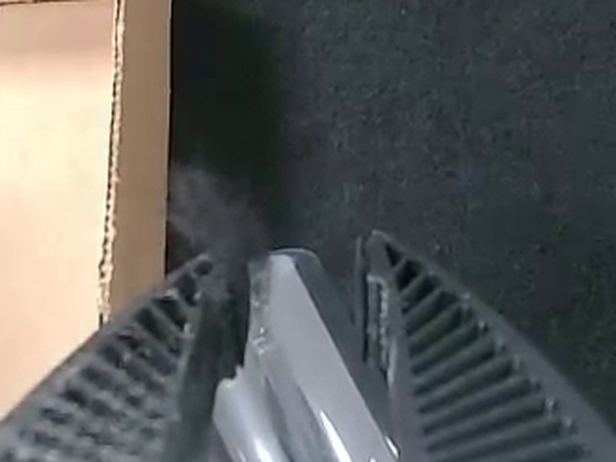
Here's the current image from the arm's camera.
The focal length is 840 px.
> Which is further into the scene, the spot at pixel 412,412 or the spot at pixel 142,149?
the spot at pixel 142,149
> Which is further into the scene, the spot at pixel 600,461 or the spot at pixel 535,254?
the spot at pixel 535,254
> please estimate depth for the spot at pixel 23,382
~20.2cm
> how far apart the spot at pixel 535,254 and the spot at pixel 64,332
~11.2cm
